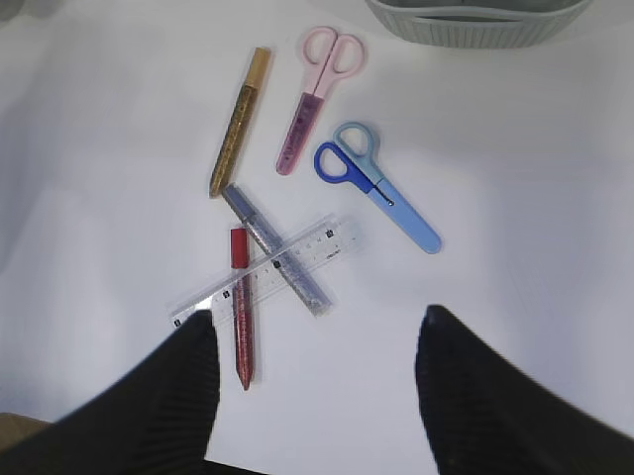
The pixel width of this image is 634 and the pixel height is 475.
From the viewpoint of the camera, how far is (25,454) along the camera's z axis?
63mm

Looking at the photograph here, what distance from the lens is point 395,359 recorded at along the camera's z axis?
0.376 m

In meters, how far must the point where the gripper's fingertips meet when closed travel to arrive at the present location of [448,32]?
0.261

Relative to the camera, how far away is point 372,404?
380 millimetres

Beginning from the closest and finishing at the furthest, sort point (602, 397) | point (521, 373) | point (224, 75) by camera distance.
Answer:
1. point (521, 373)
2. point (602, 397)
3. point (224, 75)

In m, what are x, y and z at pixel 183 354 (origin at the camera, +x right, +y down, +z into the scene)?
(-0.026, 0.026, 0.092)

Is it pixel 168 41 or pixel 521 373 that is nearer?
pixel 521 373

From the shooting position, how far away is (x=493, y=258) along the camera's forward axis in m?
0.360

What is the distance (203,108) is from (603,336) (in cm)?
35.8

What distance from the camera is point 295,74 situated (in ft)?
1.322

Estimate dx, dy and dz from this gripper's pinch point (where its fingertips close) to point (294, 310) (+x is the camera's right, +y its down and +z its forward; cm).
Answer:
(-1.9, 5.0, 27.7)

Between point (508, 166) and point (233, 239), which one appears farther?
point (233, 239)

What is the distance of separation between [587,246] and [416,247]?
118 mm

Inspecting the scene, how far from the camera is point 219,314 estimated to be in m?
0.406

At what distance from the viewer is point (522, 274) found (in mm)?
354

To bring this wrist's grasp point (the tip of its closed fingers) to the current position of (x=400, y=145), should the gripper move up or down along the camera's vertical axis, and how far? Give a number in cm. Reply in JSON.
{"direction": "up", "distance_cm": 8.2}

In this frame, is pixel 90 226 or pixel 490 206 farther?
pixel 90 226

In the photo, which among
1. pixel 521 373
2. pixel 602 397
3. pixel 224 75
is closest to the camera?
pixel 521 373

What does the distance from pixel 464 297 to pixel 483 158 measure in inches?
4.12

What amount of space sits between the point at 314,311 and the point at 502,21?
241 millimetres

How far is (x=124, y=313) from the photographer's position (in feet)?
1.438

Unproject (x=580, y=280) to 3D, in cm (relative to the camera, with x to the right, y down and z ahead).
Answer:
(18.3, 4.3, 34.5)

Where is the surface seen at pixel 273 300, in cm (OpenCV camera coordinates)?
(-3.8, 6.8, 40.3)

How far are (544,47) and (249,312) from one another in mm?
302

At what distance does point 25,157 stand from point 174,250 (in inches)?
7.27

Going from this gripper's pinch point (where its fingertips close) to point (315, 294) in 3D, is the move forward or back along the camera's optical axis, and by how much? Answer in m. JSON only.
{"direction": "forward", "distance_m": 0.266}

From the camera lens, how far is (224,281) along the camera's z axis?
0.409 m
